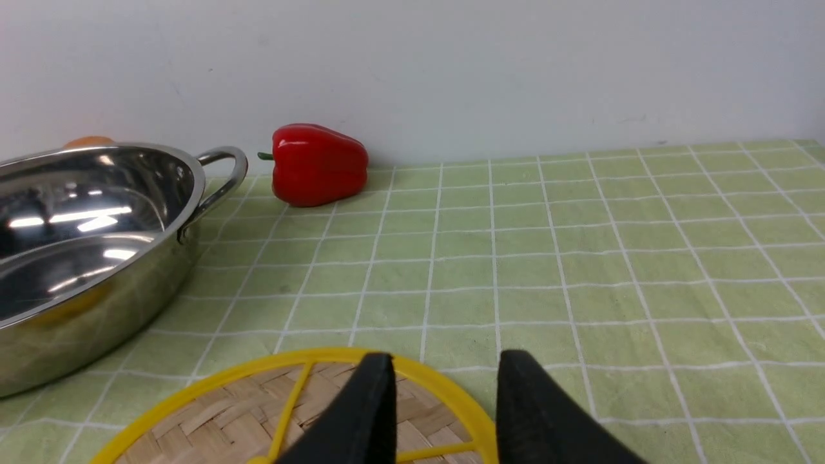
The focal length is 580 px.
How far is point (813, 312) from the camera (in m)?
0.321
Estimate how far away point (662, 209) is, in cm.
43.4
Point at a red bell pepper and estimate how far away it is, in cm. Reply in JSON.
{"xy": [319, 171], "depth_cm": 49.2}
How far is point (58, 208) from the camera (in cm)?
47.1
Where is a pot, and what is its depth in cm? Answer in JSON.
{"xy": [104, 208], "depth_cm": 47.9}
